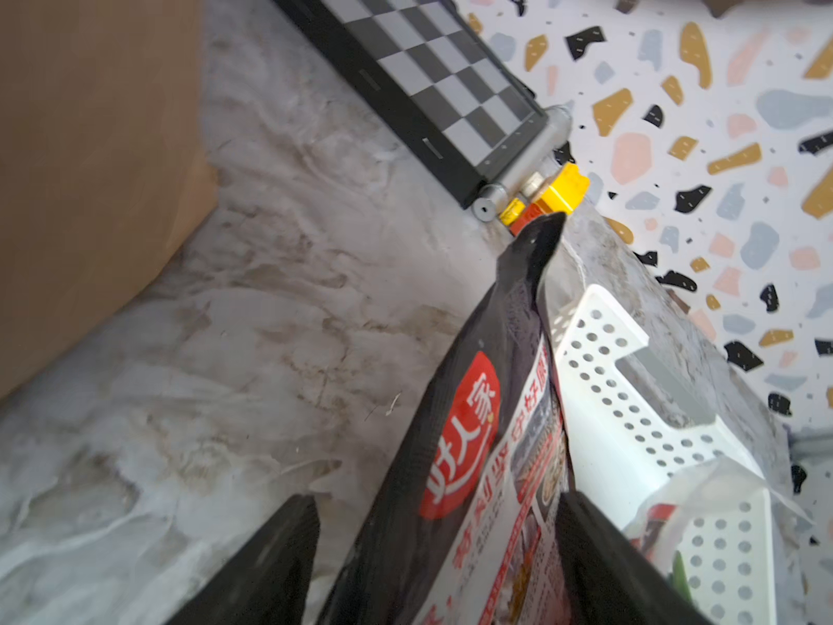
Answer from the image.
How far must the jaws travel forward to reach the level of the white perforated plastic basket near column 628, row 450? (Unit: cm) The white perforated plastic basket near column 628, row 450 is 17.5 cm ahead.
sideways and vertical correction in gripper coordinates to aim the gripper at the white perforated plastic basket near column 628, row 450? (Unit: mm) To center the white perforated plastic basket near column 628, row 450 on the tool axis, the gripper moves 174 mm right and 165 mm down.
